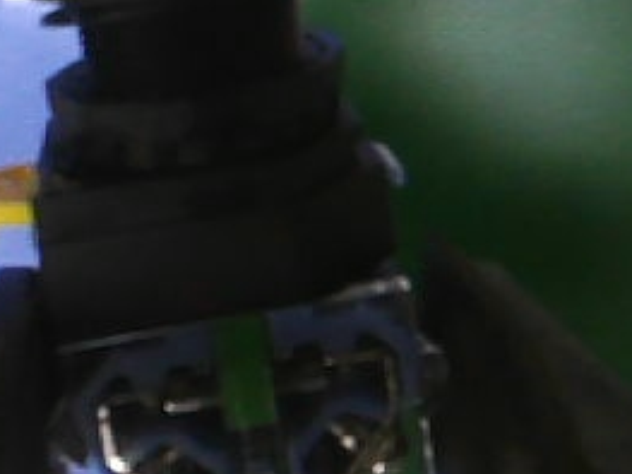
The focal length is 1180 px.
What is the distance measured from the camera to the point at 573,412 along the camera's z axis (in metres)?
0.094

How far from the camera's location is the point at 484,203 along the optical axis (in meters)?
0.229

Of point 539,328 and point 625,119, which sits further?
point 625,119

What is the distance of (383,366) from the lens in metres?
0.120

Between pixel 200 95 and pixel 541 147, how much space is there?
12.8 centimetres

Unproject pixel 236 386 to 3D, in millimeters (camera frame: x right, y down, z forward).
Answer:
(-8, 14, 116)

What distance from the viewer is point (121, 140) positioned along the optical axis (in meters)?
0.111

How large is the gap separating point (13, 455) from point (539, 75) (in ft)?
0.481

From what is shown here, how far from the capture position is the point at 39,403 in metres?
0.113

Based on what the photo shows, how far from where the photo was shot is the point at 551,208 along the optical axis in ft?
0.751

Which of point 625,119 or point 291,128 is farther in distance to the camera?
point 625,119

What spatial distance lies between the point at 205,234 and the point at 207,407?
0.017 metres

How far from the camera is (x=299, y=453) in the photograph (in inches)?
4.72

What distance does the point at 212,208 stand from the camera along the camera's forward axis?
11.1 cm

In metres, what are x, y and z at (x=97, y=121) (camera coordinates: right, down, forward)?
(-0.021, -0.011, 0.111)

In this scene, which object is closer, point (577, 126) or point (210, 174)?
point (210, 174)

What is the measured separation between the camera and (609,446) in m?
0.090

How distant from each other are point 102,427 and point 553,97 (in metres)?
0.132

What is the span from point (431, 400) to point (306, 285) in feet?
0.071

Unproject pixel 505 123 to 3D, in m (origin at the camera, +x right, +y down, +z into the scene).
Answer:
(0.036, -0.021, 0.225)

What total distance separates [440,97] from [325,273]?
0.115 meters
